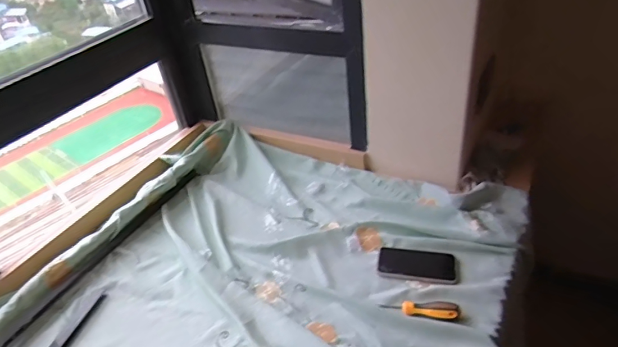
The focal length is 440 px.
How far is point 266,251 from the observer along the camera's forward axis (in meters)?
1.006

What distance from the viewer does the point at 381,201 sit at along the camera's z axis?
1.090 m

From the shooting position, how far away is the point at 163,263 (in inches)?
40.54

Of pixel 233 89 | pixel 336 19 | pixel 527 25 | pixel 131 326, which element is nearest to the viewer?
pixel 131 326

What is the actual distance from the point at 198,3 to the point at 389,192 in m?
1.406

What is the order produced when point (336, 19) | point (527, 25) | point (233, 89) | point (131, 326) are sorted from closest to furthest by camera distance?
1. point (131, 326)
2. point (336, 19)
3. point (527, 25)
4. point (233, 89)

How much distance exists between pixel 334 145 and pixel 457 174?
1.105 ft

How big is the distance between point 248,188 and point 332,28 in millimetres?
463

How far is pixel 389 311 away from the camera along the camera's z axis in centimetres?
83.7

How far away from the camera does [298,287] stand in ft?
2.998

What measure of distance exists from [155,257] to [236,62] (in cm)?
113.1

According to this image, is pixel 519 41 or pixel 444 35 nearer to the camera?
pixel 444 35

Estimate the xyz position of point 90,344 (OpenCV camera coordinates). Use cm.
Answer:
(-43.1, 33.8, 86.7)

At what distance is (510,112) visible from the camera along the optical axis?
3.904 ft

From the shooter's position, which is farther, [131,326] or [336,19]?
[336,19]

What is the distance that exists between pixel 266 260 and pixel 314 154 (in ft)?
1.249

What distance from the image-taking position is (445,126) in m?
1.034

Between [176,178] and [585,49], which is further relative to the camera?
[176,178]

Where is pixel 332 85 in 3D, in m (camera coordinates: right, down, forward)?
(0.096, -0.355, 1.768)

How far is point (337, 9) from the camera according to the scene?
999 mm

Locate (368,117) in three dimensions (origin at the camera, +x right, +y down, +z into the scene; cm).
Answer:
(15.3, -14.4, 113.3)

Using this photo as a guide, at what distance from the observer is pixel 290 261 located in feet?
3.223

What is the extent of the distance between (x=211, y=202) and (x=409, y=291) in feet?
1.811
